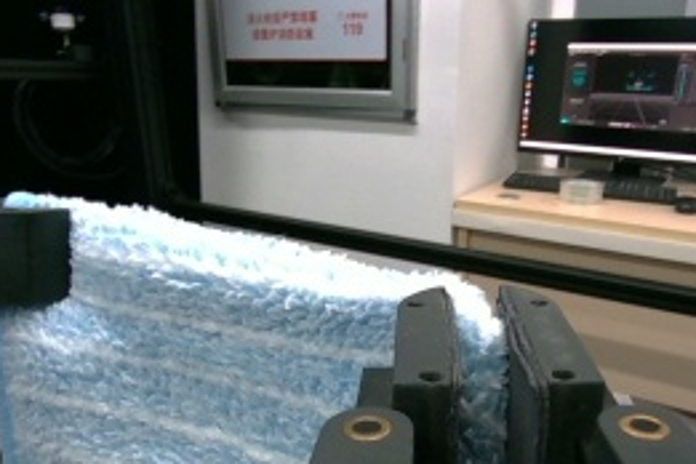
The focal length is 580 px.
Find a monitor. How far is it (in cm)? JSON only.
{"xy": [641, 86], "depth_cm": 150.6}
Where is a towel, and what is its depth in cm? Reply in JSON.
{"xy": [174, 377], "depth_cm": 14.5}
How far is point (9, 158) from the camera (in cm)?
130.2
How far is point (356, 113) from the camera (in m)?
1.44
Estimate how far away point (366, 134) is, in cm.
144.8
